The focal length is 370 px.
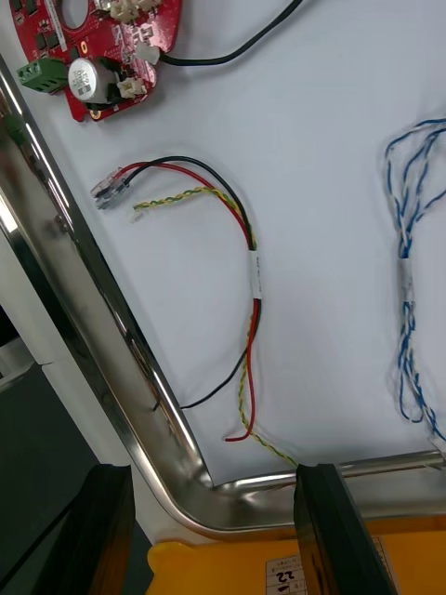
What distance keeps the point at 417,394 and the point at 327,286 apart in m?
0.071

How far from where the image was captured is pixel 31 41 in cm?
16.7

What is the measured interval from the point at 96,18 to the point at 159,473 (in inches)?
8.90

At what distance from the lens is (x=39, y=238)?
0.179 metres

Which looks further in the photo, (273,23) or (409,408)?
(409,408)

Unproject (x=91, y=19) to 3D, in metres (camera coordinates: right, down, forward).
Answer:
(-0.052, -0.116, 0.152)

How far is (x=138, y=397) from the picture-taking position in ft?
0.675

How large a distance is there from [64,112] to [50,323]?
124mm

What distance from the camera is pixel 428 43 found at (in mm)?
132

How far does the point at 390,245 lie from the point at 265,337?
0.074 m

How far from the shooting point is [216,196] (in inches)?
6.77

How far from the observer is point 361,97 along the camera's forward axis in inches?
5.64

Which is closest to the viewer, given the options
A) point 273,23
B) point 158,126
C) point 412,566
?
point 273,23

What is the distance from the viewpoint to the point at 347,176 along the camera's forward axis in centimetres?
15.4

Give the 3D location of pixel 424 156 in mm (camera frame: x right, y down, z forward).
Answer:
(83, -56, 145)

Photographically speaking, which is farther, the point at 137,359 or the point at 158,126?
the point at 137,359

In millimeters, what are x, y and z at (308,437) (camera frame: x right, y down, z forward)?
(53, 79, 206)

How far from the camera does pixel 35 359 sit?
0.247 meters

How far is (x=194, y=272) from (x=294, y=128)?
81mm

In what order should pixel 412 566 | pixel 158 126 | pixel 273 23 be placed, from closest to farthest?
1. pixel 273 23
2. pixel 158 126
3. pixel 412 566

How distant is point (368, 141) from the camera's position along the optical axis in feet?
0.486

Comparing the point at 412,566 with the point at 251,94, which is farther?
the point at 412,566

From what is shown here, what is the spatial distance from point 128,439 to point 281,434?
0.282 ft
